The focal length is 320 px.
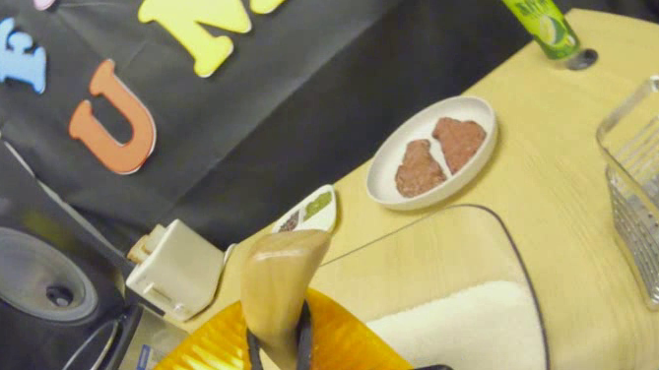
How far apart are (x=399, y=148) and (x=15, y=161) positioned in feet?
4.016

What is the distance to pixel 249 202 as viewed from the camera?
0.775m

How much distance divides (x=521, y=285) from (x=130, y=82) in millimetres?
869

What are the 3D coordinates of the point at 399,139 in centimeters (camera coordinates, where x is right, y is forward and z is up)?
(11.5, 50.7, 8.2)

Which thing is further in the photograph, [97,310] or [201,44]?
[201,44]

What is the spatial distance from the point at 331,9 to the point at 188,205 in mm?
650

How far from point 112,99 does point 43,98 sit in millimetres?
302

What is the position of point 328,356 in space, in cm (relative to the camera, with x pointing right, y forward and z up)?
(0.2, 9.1, -6.3)

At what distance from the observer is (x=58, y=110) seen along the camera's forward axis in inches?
27.12

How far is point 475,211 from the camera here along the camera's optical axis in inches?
12.07

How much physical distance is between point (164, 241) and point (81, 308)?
0.275m

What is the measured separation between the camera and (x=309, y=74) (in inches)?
23.88

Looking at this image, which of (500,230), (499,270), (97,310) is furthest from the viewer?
(97,310)

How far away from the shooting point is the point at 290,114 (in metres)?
0.651

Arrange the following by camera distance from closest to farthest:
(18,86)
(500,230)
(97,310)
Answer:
(500,230) → (97,310) → (18,86)

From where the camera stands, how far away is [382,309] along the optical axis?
11.27 inches

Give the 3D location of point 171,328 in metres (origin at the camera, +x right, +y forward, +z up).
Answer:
(-0.176, 0.311, -0.197)

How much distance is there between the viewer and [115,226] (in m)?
0.874

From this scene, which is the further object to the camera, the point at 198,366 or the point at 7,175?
the point at 7,175

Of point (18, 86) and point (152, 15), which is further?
point (18, 86)

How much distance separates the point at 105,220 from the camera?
0.863 meters

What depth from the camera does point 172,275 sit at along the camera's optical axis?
523 millimetres

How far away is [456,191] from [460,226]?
0.057 meters
